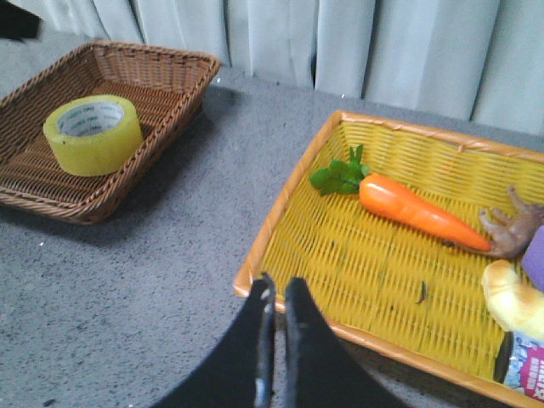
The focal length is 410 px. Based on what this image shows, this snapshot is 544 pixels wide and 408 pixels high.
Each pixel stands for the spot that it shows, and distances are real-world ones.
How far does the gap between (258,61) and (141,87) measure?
7.63 inches

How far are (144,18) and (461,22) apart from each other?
518 millimetres

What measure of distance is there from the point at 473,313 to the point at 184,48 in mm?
623

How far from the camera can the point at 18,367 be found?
0.358 metres

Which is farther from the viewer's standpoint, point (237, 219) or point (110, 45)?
point (110, 45)

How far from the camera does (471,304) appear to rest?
391 mm

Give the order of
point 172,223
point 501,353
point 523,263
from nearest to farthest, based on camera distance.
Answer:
point 501,353
point 523,263
point 172,223

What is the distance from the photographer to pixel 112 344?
373mm

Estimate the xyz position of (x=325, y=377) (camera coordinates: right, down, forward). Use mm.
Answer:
(8, 30, 69)

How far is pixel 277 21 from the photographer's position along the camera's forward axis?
2.016 ft

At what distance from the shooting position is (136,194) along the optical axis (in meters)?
0.513

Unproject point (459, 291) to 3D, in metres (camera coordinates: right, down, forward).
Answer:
(0.176, 0.092, 0.401)

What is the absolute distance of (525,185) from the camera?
1.494 ft

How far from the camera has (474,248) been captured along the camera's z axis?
0.420 meters

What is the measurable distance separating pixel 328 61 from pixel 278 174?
0.218 metres

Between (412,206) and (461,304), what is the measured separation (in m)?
0.106

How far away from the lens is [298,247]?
0.417 metres

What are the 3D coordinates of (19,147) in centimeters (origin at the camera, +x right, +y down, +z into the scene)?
(-34.0, -6.3, 55.7)

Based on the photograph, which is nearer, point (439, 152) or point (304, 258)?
point (304, 258)

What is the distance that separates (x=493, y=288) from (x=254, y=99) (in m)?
0.439

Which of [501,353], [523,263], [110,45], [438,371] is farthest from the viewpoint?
[110,45]

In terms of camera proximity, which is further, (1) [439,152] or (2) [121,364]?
(1) [439,152]

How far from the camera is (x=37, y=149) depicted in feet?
1.841
